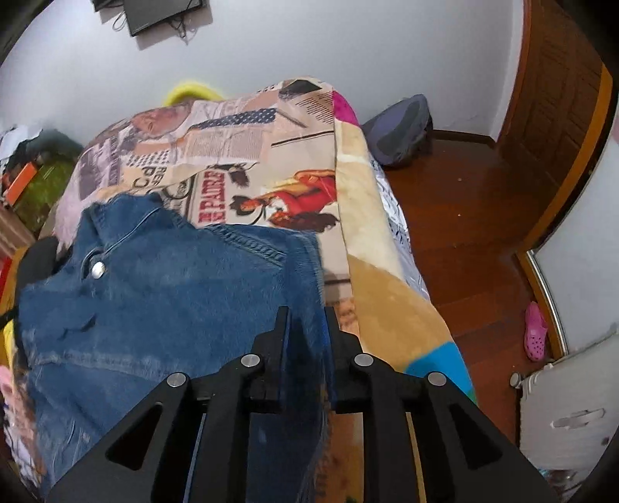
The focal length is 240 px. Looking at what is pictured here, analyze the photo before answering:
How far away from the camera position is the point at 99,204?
0.221 metres

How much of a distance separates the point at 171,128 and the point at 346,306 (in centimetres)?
57.5

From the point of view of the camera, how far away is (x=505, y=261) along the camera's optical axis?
2.537 feet

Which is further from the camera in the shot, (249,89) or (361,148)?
(249,89)

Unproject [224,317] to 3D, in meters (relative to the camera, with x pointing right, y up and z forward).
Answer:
(-0.054, -0.043, 0.158)

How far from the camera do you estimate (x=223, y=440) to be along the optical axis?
44 millimetres

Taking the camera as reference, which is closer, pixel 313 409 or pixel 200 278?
pixel 313 409

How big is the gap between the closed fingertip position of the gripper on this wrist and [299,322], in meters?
0.014

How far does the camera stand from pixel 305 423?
109mm

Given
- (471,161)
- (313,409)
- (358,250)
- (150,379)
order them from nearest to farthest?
(313,409) → (150,379) → (358,250) → (471,161)

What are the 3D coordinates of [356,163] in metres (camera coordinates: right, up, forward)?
(0.107, 0.184, 0.436)

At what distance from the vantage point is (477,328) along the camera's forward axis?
65.0 centimetres

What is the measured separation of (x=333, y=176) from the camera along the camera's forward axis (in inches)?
15.70

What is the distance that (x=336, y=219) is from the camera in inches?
12.90

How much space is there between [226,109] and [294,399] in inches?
21.56

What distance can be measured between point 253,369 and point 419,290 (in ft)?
1.290

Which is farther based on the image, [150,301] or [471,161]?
[471,161]

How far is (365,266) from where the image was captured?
0.247m

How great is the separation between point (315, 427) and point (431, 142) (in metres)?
1.591

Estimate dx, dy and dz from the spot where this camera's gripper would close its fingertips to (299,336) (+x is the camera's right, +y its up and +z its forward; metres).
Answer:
(-0.003, -0.011, 0.007)

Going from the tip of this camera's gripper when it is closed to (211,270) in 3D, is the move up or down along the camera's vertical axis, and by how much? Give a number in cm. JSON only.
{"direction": "up", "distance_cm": 2.6}

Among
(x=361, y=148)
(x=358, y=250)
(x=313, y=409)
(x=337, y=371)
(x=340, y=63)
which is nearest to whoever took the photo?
(x=337, y=371)

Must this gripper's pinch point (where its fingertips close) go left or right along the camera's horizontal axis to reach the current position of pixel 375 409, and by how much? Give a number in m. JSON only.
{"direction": "right", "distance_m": 0.020}

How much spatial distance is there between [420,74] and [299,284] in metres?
1.495

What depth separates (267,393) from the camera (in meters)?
0.066

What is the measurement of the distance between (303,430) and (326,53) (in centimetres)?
135.6

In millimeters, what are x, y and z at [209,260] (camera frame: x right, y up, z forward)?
(-75, -3, 186)
